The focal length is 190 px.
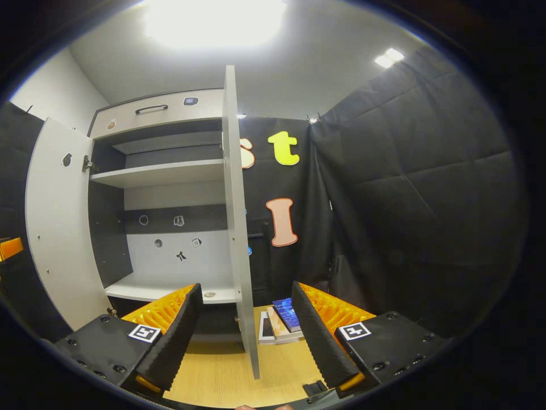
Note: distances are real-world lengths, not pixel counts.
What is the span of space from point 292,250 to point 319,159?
2.232 ft

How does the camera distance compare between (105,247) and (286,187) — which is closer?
(105,247)

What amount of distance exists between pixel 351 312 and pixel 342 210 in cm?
96.2

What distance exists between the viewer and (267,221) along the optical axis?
100.7 cm

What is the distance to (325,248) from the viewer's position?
1049 mm

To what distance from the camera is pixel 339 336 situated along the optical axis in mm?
64

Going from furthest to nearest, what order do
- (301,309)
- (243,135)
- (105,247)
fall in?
(243,135)
(105,247)
(301,309)

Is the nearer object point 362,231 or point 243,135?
point 362,231

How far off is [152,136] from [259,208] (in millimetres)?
687

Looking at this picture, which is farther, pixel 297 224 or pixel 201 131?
pixel 297 224

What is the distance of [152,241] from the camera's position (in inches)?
23.34

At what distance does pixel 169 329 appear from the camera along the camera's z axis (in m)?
0.064

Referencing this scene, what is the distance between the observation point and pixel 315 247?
1.057m

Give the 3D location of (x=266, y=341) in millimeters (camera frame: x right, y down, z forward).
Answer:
(1, 600, 528)

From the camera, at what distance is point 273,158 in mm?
1092

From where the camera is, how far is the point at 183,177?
0.547m

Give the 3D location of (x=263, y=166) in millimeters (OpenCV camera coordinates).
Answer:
(-51, -257, 1061)

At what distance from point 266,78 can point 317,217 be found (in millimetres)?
1134

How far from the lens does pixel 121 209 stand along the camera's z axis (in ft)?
1.731

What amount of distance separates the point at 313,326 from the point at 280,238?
0.940 meters

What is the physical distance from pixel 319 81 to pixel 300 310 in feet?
4.660

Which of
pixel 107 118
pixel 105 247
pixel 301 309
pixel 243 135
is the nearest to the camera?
pixel 301 309

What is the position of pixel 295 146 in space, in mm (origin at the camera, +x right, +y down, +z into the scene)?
(159, -438, 1161)
